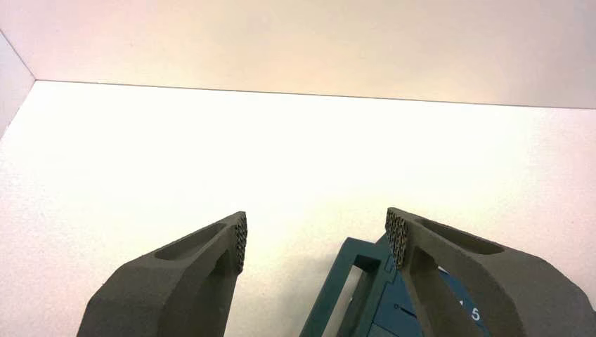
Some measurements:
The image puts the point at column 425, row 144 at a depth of 479 mm.
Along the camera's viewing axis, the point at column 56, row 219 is 351 mm out.
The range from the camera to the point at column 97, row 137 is 416 mm.
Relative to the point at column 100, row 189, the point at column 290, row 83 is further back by 109 mm.
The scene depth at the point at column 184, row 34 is 407 mm.
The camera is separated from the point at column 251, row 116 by 467 mm.
